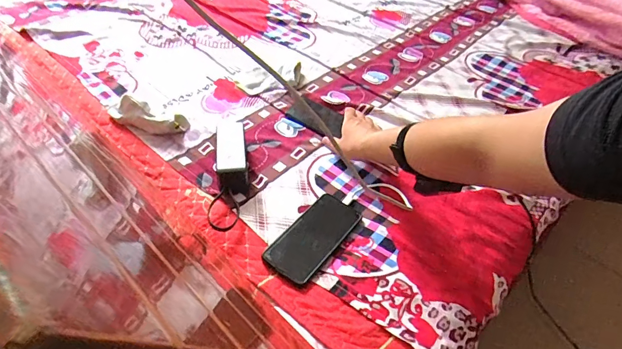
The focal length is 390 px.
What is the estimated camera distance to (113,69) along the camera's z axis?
0.85m

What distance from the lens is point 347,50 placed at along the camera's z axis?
978 mm

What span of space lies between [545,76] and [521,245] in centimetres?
55.5

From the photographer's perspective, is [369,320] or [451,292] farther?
[451,292]

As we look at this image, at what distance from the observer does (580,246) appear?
2.745 ft

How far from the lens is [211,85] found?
2.767 feet

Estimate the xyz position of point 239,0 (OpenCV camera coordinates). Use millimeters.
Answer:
(-206, -502, 1120)

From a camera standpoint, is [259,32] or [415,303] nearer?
[415,303]

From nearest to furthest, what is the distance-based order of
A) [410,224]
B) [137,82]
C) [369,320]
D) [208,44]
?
[369,320] < [410,224] < [137,82] < [208,44]

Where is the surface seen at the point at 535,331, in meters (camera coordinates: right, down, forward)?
(0.494, 0.346, 0.856)

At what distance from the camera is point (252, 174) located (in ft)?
2.21

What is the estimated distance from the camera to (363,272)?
548 millimetres

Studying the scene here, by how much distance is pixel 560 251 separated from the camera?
863mm

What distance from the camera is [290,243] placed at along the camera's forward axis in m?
0.57

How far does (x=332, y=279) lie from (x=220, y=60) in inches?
24.07

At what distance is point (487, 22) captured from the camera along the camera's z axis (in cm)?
115.3

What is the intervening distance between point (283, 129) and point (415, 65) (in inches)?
16.06

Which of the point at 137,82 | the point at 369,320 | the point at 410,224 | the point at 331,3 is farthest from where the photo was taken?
the point at 331,3

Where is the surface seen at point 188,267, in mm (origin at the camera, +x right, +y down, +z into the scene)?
(-190, 143, 600)

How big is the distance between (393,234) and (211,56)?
610mm

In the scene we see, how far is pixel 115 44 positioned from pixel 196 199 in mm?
547

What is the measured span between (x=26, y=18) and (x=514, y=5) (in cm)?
140.7
